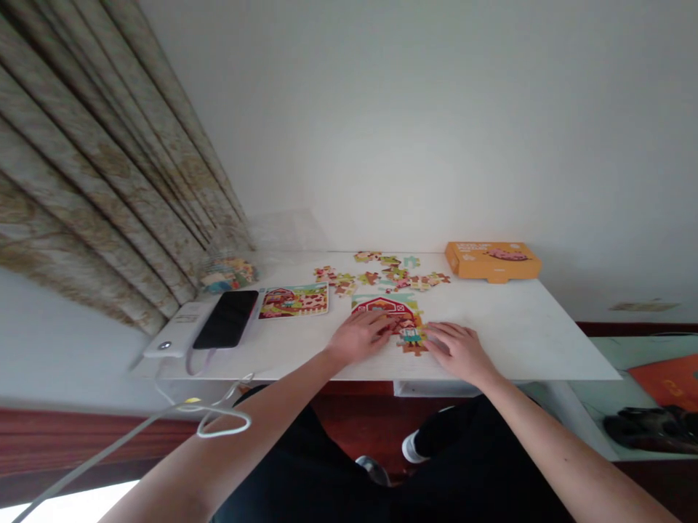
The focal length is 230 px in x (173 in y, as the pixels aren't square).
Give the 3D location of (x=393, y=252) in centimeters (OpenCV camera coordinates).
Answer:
(15.0, -3.7, 72.4)

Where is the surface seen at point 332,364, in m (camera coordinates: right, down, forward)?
(-0.024, 0.229, 0.382)

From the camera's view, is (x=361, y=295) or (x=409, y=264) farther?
(x=409, y=264)

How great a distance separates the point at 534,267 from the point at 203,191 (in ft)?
2.86

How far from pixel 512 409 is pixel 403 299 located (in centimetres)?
31.3

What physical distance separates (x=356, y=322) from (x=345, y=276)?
22.5 centimetres

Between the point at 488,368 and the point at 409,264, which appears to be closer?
the point at 488,368

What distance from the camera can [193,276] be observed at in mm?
586

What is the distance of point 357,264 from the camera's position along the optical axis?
0.68m

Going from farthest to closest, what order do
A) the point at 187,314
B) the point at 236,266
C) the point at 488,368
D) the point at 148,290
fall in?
the point at 236,266 → the point at 187,314 → the point at 148,290 → the point at 488,368

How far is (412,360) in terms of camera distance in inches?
16.65

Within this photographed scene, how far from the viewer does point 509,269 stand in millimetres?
572

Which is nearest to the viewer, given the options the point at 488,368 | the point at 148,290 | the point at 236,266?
the point at 488,368

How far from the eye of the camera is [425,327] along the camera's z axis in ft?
1.55

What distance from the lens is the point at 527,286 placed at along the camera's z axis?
0.56 metres

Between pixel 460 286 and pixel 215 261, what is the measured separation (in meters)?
0.64

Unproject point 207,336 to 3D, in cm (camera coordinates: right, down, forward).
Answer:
(-33.2, 23.8, 58.3)

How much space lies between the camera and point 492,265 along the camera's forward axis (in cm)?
57.5

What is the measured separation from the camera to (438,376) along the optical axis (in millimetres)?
384

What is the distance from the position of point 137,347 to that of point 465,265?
29.78 inches

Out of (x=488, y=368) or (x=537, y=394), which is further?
(x=537, y=394)

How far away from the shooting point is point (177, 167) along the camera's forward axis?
470mm

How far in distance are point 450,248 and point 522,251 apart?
20.3cm
